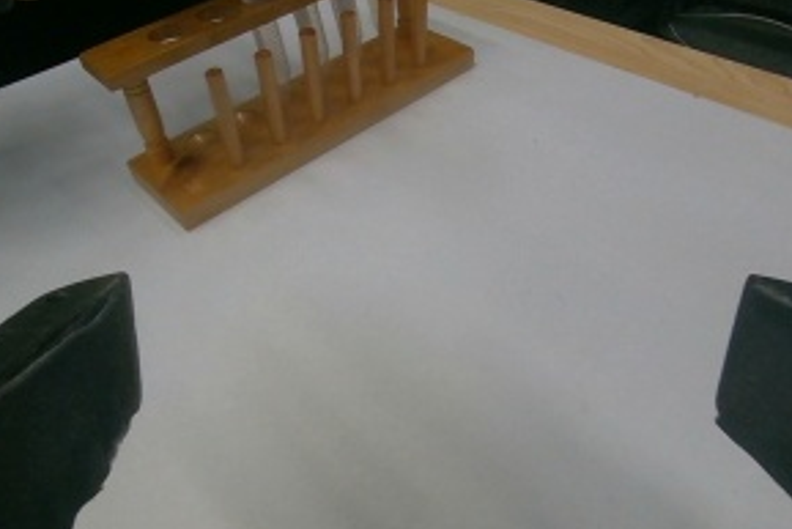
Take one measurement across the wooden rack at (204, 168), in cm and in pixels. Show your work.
True size ≈ 19.6 cm
Opposite edges: (144, 137), (425, 7)
Size in the image = sqrt((425 - 144)^2 + (137 - 7)^2) = 310 px
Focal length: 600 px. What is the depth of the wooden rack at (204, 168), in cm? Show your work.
Depth = focal length * true size / size in the image = 600 * 19.6 / 310 = 37.9 cm
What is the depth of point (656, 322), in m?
0.268
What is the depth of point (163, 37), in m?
0.320
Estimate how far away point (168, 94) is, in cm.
44.0
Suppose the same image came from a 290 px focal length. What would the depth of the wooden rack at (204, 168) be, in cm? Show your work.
Depth = focal length * true size / size in the image = 290 * 19.6 / 310 = 18.3 cm
